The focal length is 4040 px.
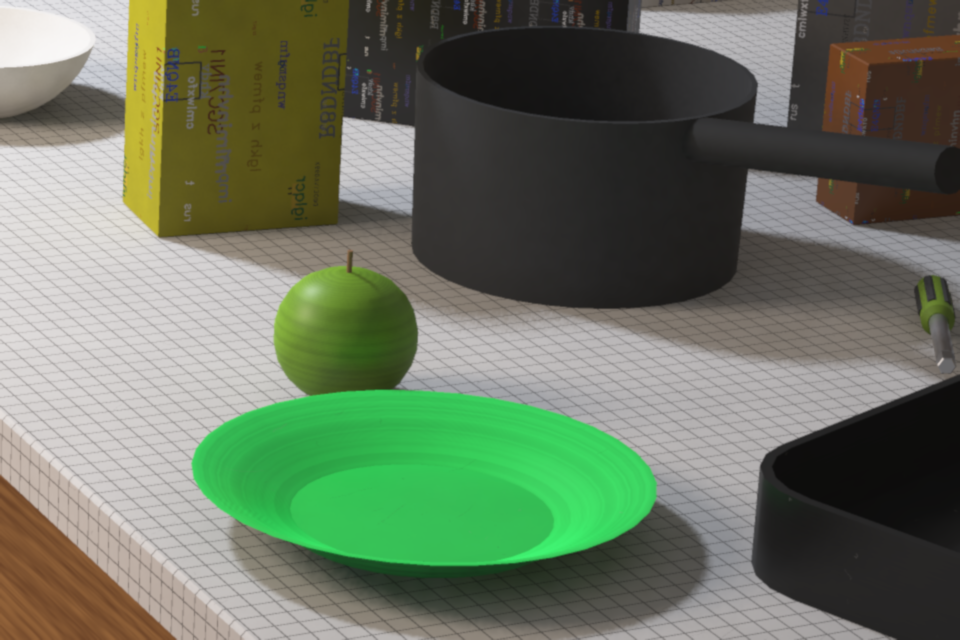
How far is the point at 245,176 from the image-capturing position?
79.85 inches

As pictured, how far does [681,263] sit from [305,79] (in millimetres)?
214

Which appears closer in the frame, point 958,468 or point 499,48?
point 958,468

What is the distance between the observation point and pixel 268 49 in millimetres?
2010

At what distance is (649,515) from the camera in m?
1.716

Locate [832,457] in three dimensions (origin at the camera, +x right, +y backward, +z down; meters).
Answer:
(0.149, -1.708, 0.058)

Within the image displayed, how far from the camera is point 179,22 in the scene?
1.986m

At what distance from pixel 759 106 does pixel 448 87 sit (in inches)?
12.07

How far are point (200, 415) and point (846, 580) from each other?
32.9cm

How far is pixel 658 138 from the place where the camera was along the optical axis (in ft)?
6.351

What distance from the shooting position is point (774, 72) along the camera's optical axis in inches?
93.47

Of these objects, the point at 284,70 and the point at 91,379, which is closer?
the point at 91,379

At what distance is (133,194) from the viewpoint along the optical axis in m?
2.052

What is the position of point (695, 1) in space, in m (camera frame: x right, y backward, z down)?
(0.134, -2.509, -0.198)

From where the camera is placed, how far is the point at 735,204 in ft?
6.539

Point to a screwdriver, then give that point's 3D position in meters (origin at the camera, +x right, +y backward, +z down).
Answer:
(937,318), at (0.219, -1.938, -0.001)

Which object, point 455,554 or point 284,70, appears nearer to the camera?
point 455,554

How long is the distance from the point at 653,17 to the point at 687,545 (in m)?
0.834
